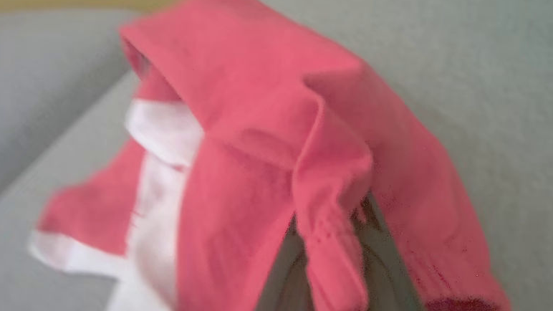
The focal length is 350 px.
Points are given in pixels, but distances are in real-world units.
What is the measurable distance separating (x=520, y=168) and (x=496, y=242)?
41 millimetres

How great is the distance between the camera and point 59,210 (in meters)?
0.206

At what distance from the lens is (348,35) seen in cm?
24.4

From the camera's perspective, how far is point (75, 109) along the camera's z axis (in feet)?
1.554

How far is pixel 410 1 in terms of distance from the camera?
0.251m

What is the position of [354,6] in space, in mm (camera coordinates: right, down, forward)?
(62, -119, 269)

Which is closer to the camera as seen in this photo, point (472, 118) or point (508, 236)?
point (508, 236)

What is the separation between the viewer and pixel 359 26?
248mm

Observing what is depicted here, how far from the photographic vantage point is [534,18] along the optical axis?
0.203 meters

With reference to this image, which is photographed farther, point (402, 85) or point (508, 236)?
point (402, 85)

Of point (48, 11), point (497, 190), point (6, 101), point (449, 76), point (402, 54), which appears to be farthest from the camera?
point (48, 11)

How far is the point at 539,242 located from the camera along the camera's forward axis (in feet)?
0.405

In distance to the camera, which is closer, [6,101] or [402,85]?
[402,85]

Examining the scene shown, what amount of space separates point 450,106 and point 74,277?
0.210 m

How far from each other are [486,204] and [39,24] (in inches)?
26.80

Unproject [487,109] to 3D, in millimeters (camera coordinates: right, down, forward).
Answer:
(110, -24, 168)

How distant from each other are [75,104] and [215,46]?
39.7cm

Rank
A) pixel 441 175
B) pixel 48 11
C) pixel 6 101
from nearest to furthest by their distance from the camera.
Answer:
pixel 441 175
pixel 6 101
pixel 48 11

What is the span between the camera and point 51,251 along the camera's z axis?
200 millimetres

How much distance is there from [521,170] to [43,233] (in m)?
0.245

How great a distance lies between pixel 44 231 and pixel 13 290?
0.031m

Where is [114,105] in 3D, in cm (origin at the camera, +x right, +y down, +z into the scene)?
(-12.4, -3.9, 29.4)

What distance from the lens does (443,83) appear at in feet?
0.616
